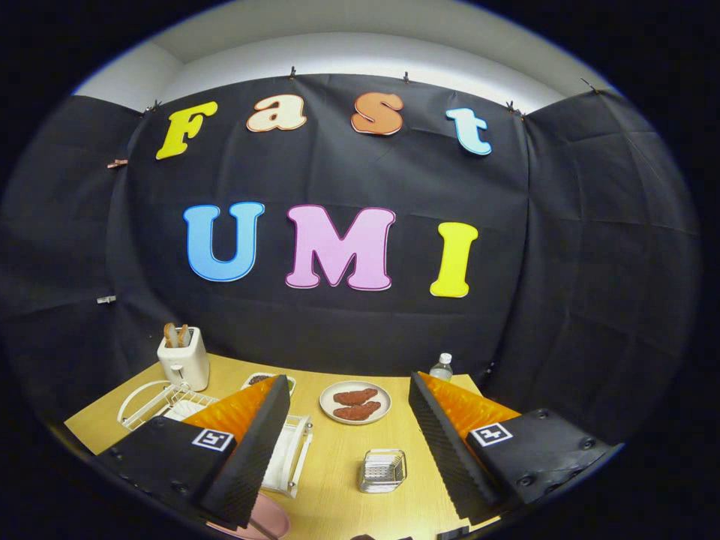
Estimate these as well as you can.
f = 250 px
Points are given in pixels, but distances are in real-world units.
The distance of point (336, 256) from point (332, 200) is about 21.6 centimeters.
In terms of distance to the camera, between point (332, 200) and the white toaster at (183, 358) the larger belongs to point (332, 200).
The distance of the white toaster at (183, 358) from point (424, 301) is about 80.1 centimeters.
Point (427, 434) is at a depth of 9.1 centimeters.
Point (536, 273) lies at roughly 80.6 centimeters from the camera.
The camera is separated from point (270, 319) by 80.7 centimeters.
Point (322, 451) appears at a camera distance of 39.2 centimeters.
